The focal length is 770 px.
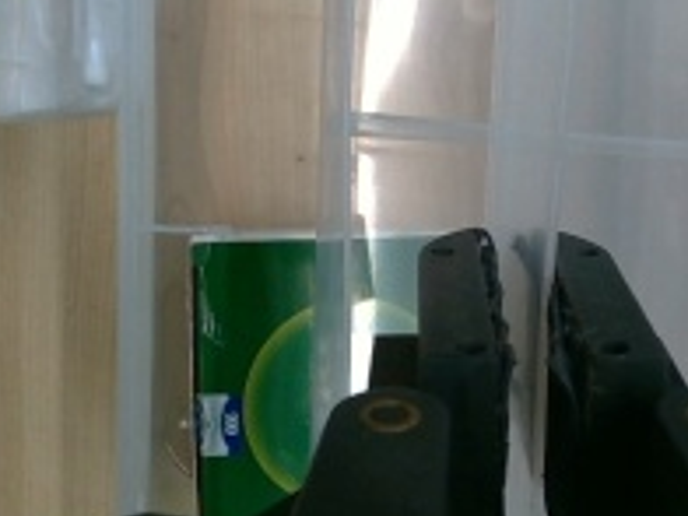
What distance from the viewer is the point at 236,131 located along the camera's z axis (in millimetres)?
267

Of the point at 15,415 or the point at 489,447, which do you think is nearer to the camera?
the point at 489,447

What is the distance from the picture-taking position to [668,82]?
17.8 cm

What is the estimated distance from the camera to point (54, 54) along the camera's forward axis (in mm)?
191

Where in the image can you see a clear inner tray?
(524, 142)

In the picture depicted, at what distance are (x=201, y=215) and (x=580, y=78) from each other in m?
0.140

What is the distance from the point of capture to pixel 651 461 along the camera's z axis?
0.070 meters

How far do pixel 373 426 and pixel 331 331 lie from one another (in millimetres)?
119

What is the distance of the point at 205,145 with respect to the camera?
0.868 feet

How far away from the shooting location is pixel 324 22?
266 millimetres

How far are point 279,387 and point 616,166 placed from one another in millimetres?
98

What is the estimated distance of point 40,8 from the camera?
0.194 meters

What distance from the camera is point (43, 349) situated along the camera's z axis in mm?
257

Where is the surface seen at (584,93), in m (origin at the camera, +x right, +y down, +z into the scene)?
(0.058, -0.040, 0.177)

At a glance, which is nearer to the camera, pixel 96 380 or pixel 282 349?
pixel 282 349

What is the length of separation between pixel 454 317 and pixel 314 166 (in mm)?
193

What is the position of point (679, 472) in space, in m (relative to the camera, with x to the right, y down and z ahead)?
(0.029, 0.019, 0.063)

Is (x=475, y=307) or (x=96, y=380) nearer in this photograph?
(x=475, y=307)
